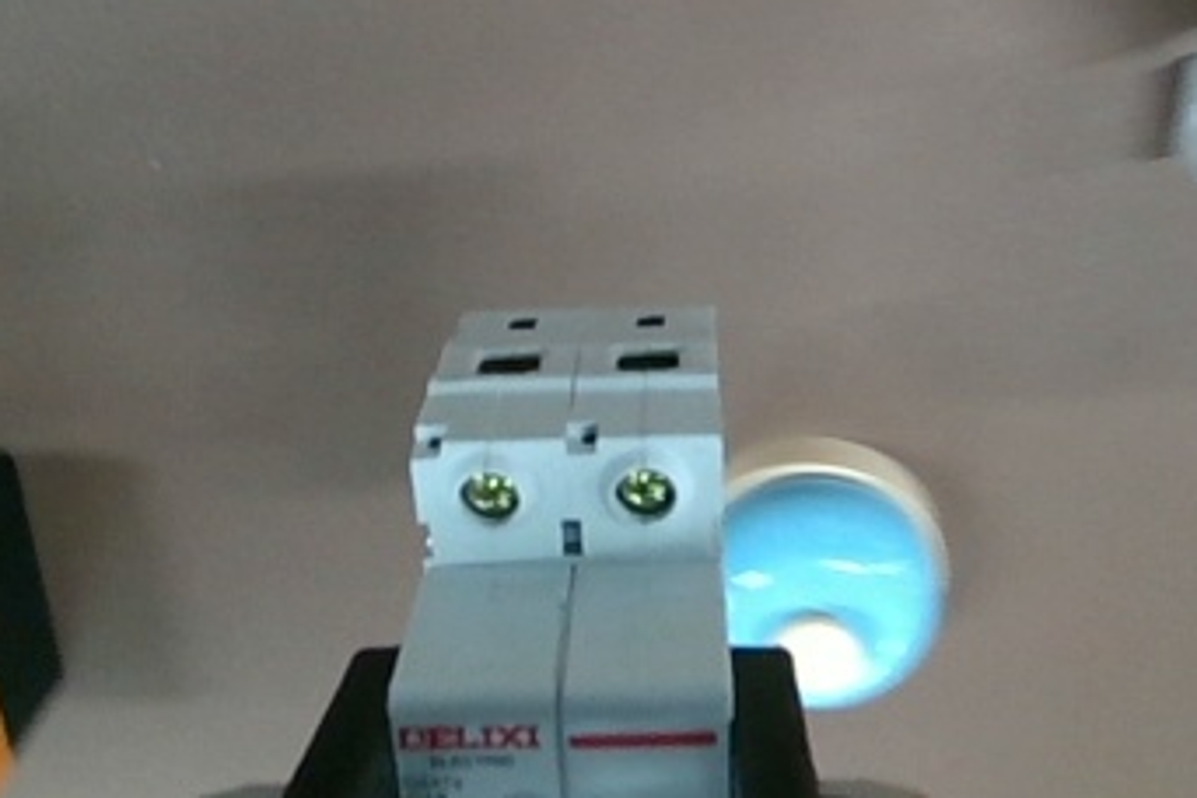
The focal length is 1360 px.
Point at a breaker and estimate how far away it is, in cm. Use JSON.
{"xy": [561, 701], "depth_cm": 14.1}
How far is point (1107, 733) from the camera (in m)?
0.363
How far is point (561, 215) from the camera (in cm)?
31.7
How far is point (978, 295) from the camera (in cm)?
31.7
